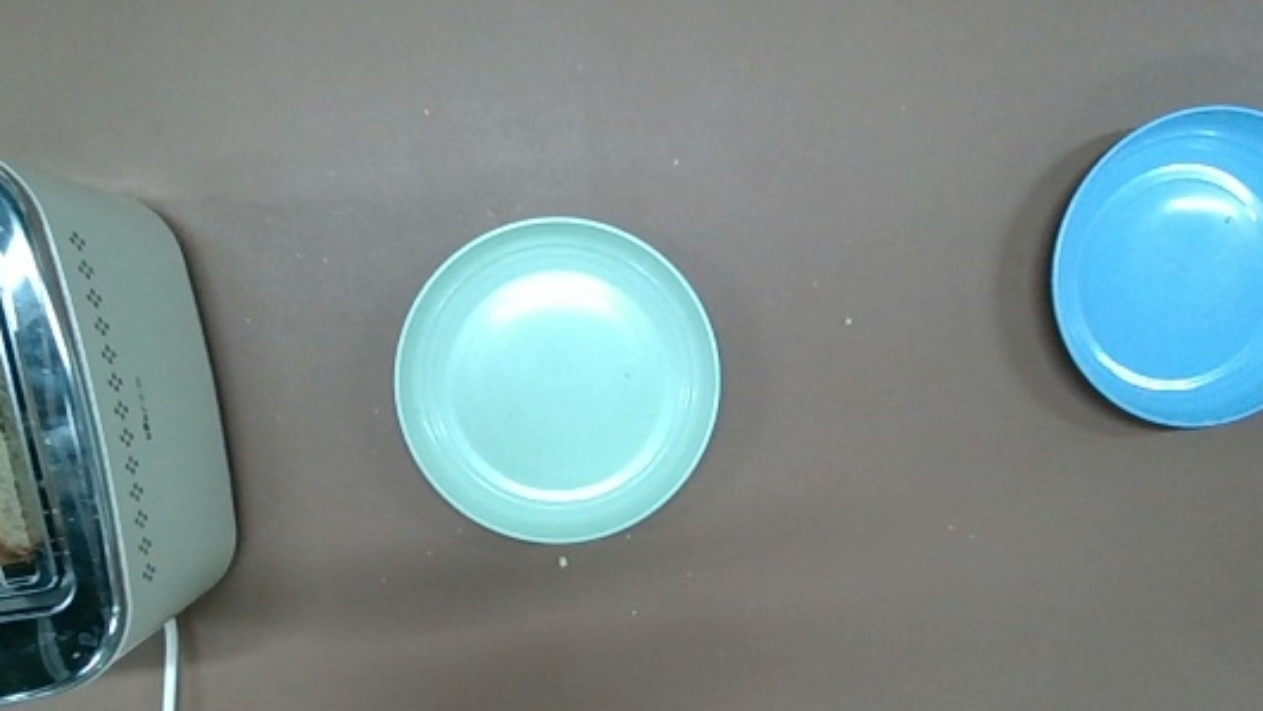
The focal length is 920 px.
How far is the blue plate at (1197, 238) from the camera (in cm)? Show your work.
True span ≈ 19.5 cm
Opposite edges: (1195, 110), (1195, 424)
Span in pixels = 424 − 110 = 314 px
Depth = focal length × true span / span in pixels = 920 × 19.5 / 314 = 57.1 cm
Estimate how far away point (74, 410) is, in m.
0.400
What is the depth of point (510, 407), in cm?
58.1
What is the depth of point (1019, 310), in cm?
59.5
